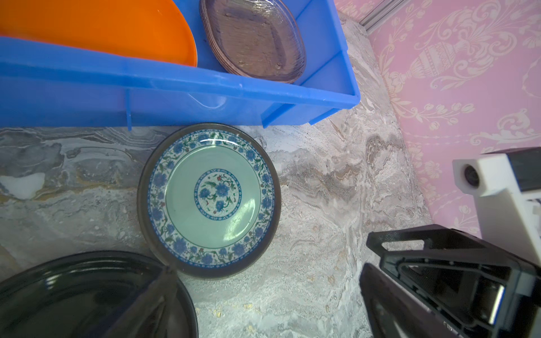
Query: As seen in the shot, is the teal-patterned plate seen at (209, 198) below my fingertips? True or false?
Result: False.
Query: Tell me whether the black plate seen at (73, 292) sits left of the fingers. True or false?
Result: True.
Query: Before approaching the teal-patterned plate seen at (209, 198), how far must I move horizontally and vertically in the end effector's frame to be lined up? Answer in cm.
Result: 6.4 centimetres left, 3.6 centimetres down.
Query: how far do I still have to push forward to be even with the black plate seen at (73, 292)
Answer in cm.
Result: Around 1.8 centimetres.
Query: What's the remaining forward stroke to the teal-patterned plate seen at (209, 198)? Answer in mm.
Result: Around 108 millimetres.
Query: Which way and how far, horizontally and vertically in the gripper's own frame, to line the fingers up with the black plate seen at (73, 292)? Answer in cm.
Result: 13.5 centimetres left, 4.4 centimetres down.
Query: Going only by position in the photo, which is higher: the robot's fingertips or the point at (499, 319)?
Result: The robot's fingertips.
